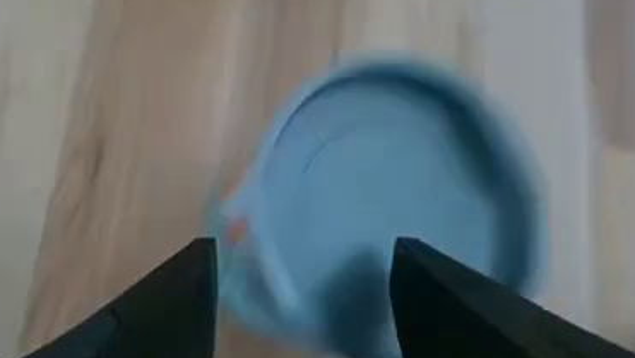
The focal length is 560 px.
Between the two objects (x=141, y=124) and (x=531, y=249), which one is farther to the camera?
(x=141, y=124)

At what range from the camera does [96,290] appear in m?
0.134

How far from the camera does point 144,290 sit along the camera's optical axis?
79 millimetres

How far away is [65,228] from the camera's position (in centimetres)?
13.5

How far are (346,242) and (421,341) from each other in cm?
2.3

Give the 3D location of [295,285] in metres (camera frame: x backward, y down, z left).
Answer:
(-0.101, 0.019, 0.004)

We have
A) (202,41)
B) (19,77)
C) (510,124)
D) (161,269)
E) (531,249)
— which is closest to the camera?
(161,269)

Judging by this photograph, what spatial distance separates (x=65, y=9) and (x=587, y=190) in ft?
0.563

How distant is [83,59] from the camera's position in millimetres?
145

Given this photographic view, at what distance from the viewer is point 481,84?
0.622ft

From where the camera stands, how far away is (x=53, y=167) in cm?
13.7

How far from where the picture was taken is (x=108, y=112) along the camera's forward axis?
0.475ft

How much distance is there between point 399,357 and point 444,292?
2.8 centimetres

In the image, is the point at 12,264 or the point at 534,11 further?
the point at 534,11

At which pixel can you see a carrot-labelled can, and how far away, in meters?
(401, 202), 0.112 meters

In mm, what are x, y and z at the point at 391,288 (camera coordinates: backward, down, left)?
(-107, 20, -13)

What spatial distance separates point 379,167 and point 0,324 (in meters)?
0.095

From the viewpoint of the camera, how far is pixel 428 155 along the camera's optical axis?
0.380ft
